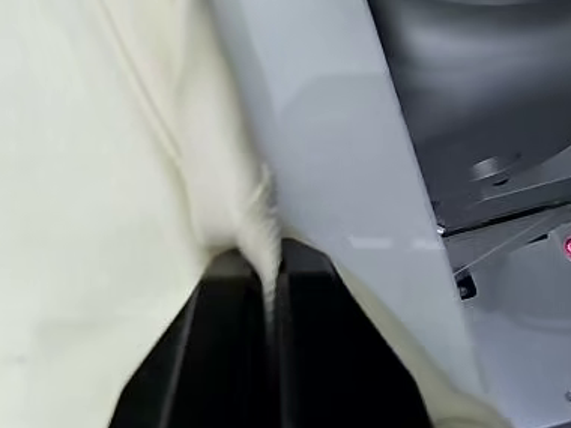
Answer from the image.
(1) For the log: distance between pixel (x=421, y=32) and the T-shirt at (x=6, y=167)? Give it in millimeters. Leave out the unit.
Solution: 118
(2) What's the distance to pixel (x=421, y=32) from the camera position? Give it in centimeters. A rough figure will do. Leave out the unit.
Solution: 14
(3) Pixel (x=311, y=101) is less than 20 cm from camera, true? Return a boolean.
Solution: true
